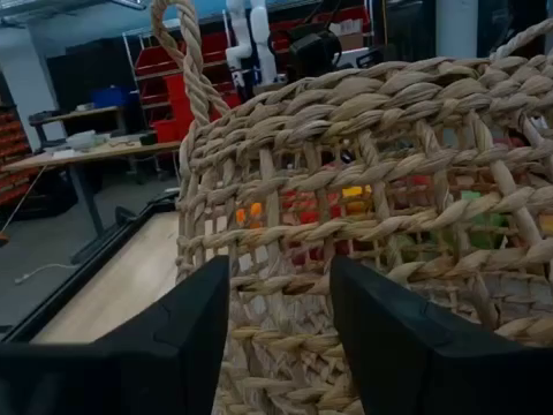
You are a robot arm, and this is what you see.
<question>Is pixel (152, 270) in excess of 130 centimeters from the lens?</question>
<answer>No.</answer>
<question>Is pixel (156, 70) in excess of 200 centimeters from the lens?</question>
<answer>Yes.</answer>
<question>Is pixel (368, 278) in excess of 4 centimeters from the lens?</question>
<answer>Yes.</answer>
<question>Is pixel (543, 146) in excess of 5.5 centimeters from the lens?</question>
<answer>Yes.</answer>
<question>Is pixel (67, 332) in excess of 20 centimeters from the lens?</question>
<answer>Yes.</answer>
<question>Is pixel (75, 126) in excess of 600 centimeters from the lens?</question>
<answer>No.</answer>
